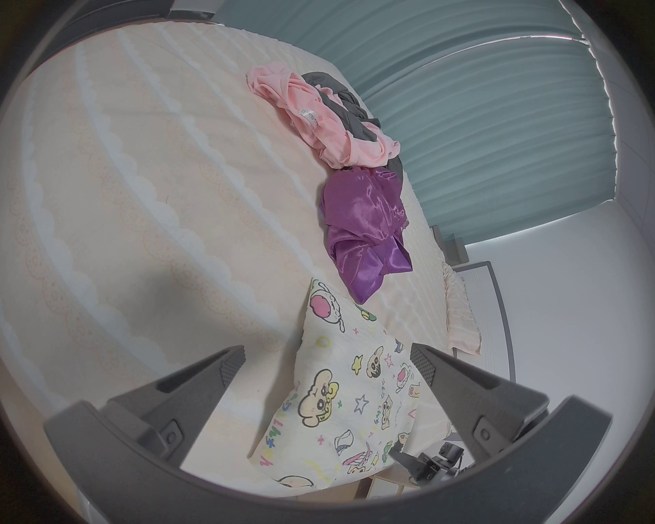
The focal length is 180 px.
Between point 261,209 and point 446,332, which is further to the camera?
point 446,332

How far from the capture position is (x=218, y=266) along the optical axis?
0.127 meters

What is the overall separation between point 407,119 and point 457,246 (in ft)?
4.361

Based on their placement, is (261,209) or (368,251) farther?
(368,251)

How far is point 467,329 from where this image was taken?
949mm

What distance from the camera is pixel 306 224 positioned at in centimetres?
21.5

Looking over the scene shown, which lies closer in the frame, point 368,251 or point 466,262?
point 368,251

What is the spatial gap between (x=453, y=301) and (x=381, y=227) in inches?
45.80

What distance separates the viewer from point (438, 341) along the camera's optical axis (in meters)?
0.676

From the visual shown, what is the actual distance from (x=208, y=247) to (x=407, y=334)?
430 millimetres

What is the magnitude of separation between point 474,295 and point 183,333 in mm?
1816

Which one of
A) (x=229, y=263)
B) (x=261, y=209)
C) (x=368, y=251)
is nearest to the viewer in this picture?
(x=229, y=263)

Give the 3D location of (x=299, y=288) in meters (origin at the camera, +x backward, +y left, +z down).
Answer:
(-0.184, 0.029, 0.027)

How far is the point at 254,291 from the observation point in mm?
146

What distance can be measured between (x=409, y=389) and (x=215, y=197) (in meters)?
0.409

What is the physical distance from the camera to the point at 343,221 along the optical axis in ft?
0.701

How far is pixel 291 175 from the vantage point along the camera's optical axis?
8.47 inches

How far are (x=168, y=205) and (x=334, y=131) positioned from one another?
242 millimetres

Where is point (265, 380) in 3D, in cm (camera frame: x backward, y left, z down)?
(-12.9, 5.2, 10.1)

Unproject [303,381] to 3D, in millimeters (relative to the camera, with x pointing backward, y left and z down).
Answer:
(-127, 19, 98)

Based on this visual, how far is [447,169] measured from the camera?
117.3cm

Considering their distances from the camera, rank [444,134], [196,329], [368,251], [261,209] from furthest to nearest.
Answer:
[444,134] > [368,251] > [261,209] > [196,329]

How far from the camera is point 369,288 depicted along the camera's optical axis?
0.243 metres
